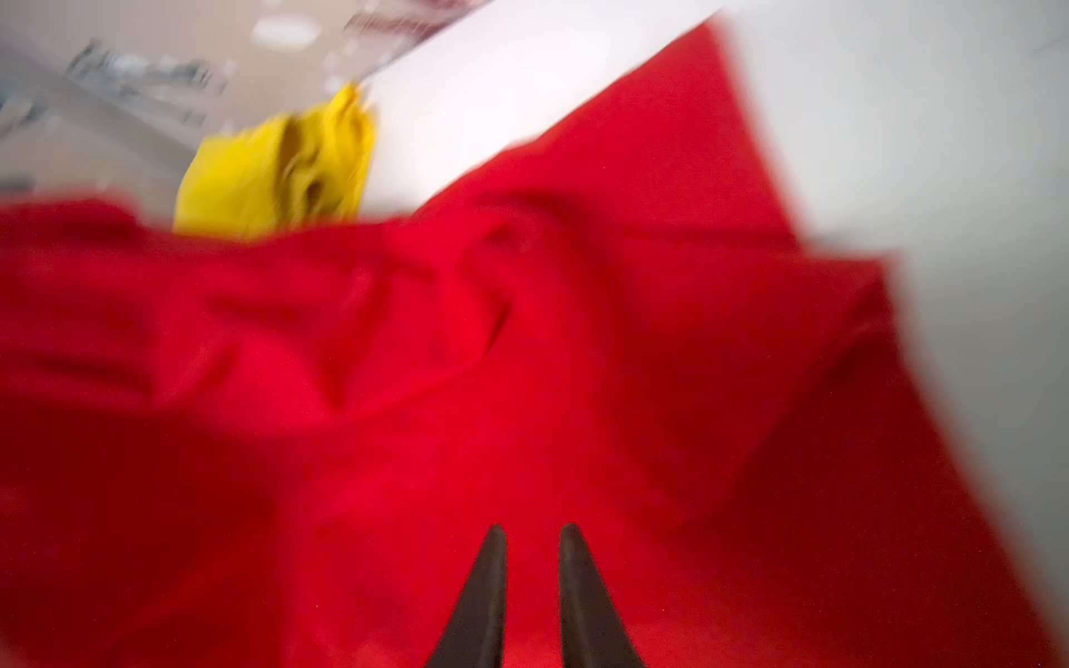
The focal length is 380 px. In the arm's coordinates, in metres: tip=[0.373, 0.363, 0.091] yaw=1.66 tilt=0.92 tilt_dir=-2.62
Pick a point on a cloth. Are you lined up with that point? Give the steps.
Cloth: pixel (272, 179)
Going straight down, the gripper lands at: (615, 512)
Offset right in the picture: about -0.259 m
Offset up in the picture: about 0.230 m
Picture right, in the arm's axes = (cos(yaw), sin(yaw)) = (cos(1.66), sin(1.66)) = (-0.089, 0.996)
Picture up, in the arm's axes = (-sin(yaw), cos(yaw)) = (-0.996, -0.089)
Move = offset right * picture right + offset up * picture up = -0.259 * (-0.089, 0.996) + 0.230 * (-0.996, -0.089) = (-0.206, -0.278) m
Goal = tip + move = (0.373, 0.363) + (-0.206, -0.278) = (0.167, 0.085) m
Distance to move = sqrt((-0.206)^2 + (-0.278)^2) = 0.346 m
Lined up (within 0.02 m)? 0.346 >= 0.02, so no
